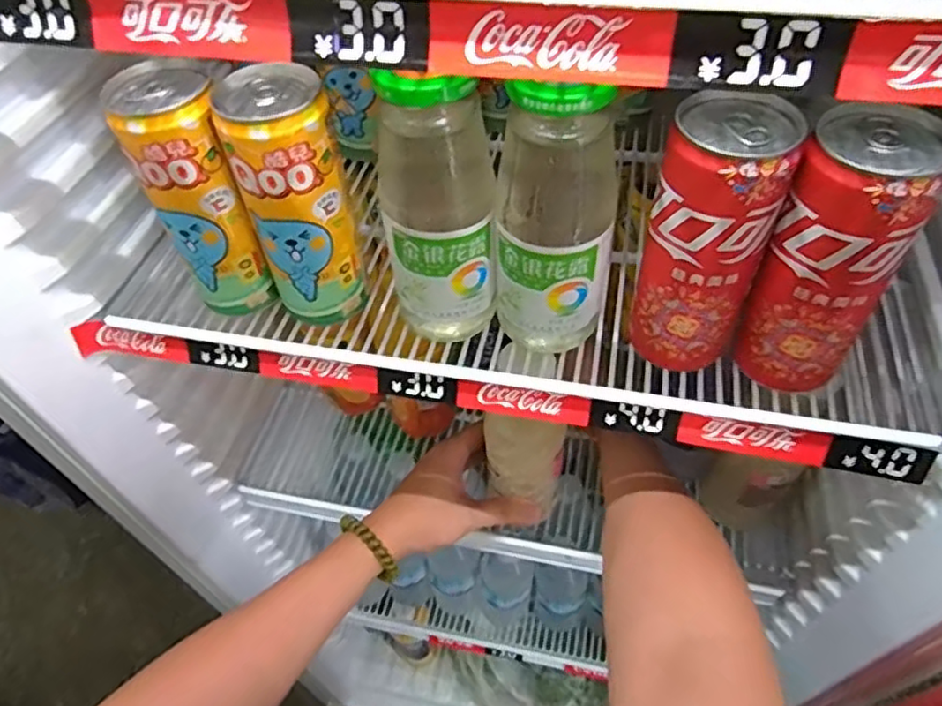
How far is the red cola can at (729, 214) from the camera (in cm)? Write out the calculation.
Edges: (751, 91), (660, 367)
Actual span ≈ 14.8 cm
Apparent span = √((751 − 660)² + (367 − 91)²) = 291 px
Focal length ≈ 650 px
Distance from the camera = focal length × actual span ÷ apparent span = 650 × 14.8 ÷ 291 = 33.1 cm
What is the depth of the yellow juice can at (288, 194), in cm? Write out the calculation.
Edges: (256, 63), (340, 321)
Actual span ≈ 15.4 cm
Apparent span = √((340 − 256)² + (321 − 63)²) = 271 px
Distance from the camera = focal length × actual span ÷ apparent span = 650 × 15.4 ÷ 271 = 36.9 cm
